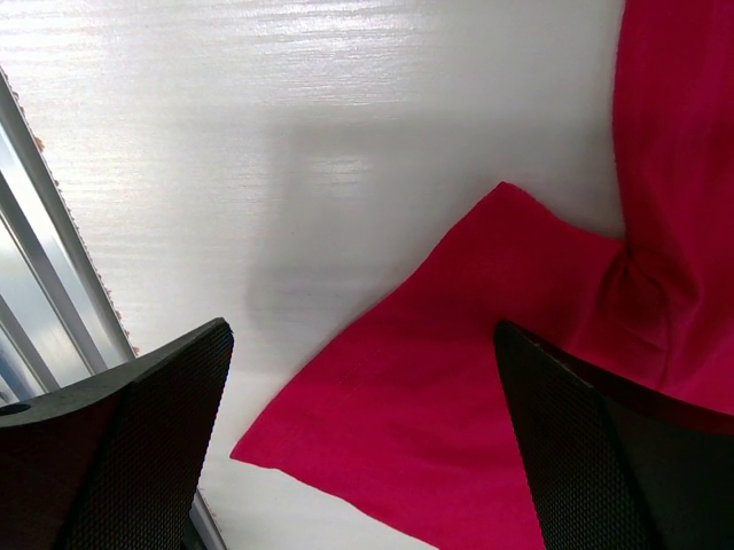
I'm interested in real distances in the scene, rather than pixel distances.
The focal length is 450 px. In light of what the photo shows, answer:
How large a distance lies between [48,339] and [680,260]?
0.755 ft

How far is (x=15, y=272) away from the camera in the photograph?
0.167 metres

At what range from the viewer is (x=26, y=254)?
0.162 meters

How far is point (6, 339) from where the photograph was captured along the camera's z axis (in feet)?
0.616

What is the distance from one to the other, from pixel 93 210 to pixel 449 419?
0.491ft

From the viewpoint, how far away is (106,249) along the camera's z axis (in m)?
0.157

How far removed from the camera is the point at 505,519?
209 millimetres

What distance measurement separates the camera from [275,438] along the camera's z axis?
198 mm

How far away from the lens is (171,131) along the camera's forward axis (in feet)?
0.425

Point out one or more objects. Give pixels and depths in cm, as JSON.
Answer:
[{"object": "rail", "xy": [46, 275], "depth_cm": 16.6}, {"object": "red cloth", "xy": [460, 435], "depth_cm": 18.2}]

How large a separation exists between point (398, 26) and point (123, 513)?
120 millimetres

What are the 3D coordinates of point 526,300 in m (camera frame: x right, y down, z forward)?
(0.050, 0.008, 0.142)

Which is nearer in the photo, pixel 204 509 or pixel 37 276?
pixel 37 276

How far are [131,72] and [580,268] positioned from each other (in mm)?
139

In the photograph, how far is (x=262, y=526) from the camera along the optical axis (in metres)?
0.248

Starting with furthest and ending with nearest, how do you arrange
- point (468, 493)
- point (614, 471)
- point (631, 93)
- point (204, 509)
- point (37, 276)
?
point (204, 509)
point (468, 493)
point (37, 276)
point (631, 93)
point (614, 471)

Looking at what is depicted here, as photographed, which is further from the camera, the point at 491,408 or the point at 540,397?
the point at 491,408

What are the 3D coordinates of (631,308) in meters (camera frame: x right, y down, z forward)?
(0.080, 0.010, 0.136)
